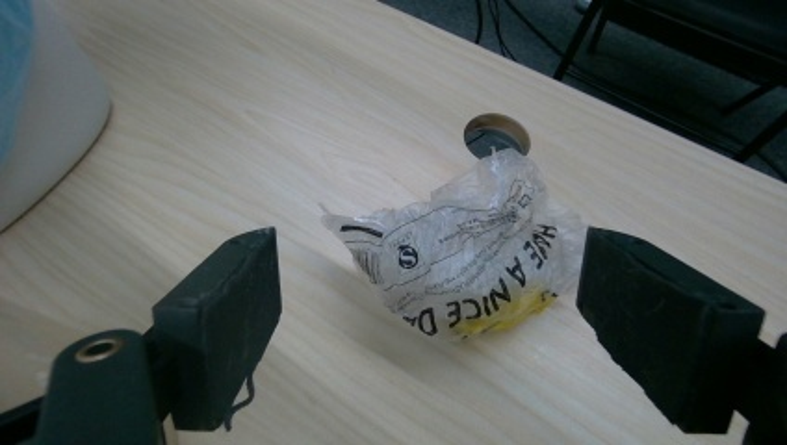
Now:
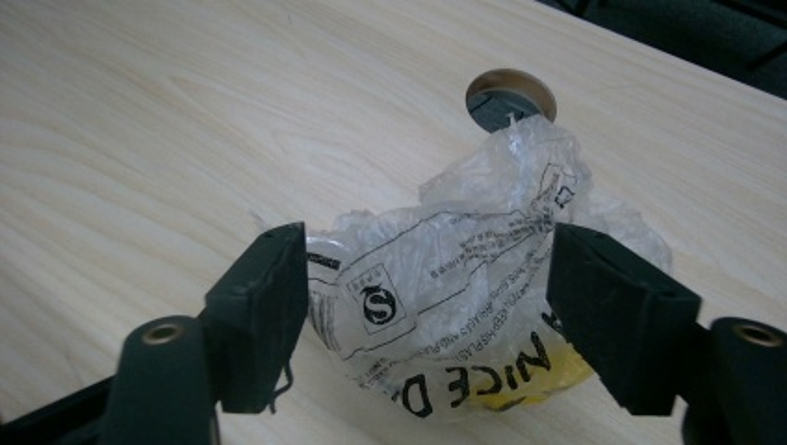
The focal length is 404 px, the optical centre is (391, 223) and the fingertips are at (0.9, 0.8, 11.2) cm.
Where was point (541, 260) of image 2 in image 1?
[507, 237]
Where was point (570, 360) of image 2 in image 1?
[524, 297]
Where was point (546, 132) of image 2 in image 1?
[515, 159]
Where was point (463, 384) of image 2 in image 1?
[457, 313]
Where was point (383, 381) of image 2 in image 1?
[406, 309]
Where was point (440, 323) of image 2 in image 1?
[444, 269]
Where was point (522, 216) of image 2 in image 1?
[497, 211]
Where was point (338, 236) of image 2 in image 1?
[380, 219]
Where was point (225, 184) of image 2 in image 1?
[288, 189]
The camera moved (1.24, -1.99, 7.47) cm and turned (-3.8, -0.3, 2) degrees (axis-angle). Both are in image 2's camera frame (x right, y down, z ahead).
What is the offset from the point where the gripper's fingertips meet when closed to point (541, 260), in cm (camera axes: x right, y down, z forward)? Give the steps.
Same point in image 1: (507, 237)
Lens distortion: small
With the camera's turn undone = (507, 237) rotated by (3.8, 0.3, -2) degrees = (509, 206)
Parallax in y = 206 - 260 = -54 px
Pixels from centre = 206 - 223 = -17 px
Depth = (focal length * move down - pixels from centre * move ahead) / parallax = (404 * (-1.99) - (-17) * 7.47) / (-54) = (-803.96 - (-126.99)) / (-54) = -676.97 / (-54) = 12.5 cm
Right of the camera = (x - centre x) * depth / focal length = (541 - 391) * 12.5 / 404 = 4.6 cm
Down from the camera = (y - centre y) * depth / focal length = (260 - 223) * 12.5 / 404 = 1.1 cm
Offset = (right, down, depth) - fingertips = (4.6, 1.1, 12.5) - (0.9, 0.8, 11.2) = (3.7, 0.3, 1.3) cm
Is that point where the fingertips would close? maybe
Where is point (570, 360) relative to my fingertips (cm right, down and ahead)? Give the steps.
Same point in image 1: (524, 297)
Lens distortion: small
With the camera's turn undone = (524, 297) rotated by (3.8, 0.3, -2) degrees = (527, 265)
Parallax in y = 265 - 360 = -95 px
Pixels from centre = 265 - 223 = 42 px
Depth = (focal length * move down - pixels from centre * move ahead) / parallax = (404 * (-1.99) - 42 * 7.47) / (-95) = (-803.96 - 313.74) / (-95) = -1117.7 / (-95) = 11.8 cm
Right of the camera = (x - centre x) * depth / focal length = (570 - 391) * 11.8 / 404 = 5.2 cm
Down from the camera = (y - centre y) * depth / focal length = (360 - 223) * 11.8 / 404 = 4.0 cm
Offset = (right, down, depth) - fingertips = (5.2, 4.0, 11.8) - (0.9, 0.8, 11.2) = (4.3, 3.2, 0.6) cm
Is that point where the fingertips would close? no
